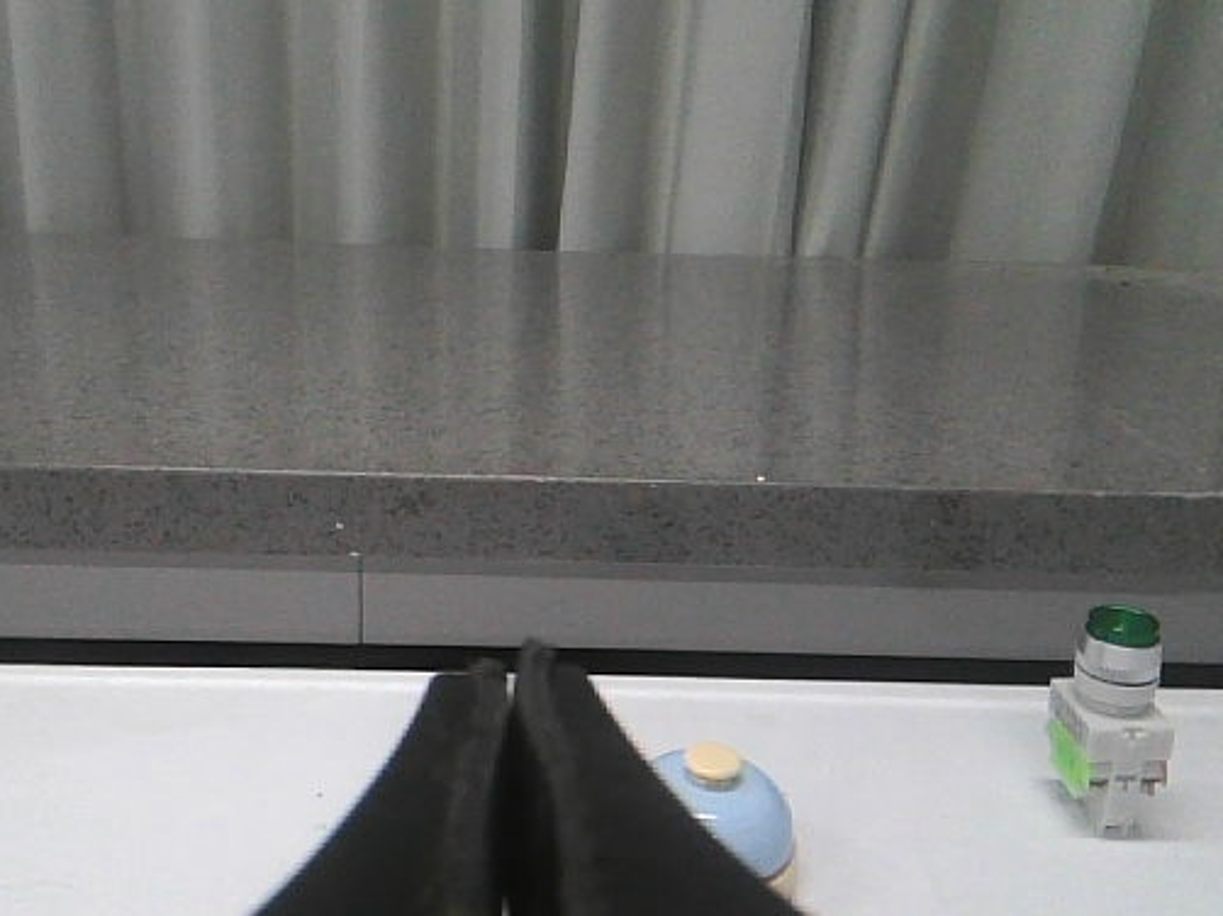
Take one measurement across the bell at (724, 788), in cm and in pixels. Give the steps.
True size ≈ 5.0 cm
Opposite edges: (685, 748), (793, 857)
Size in pixels = √((793 - 685)² + (857 - 748)²) = 153 px
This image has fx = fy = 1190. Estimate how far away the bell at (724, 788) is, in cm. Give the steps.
Distance = focal length · true size / size in pixels = 1190 · 5.0 / 153 = 38.9 cm
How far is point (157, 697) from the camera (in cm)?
52.0
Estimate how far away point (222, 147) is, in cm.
108.5
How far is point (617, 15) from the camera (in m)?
1.048
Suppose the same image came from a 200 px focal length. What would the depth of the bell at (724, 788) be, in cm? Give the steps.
Distance = focal length · true size / size in pixels = 200 · 5.0 / 153 = 6.5 cm
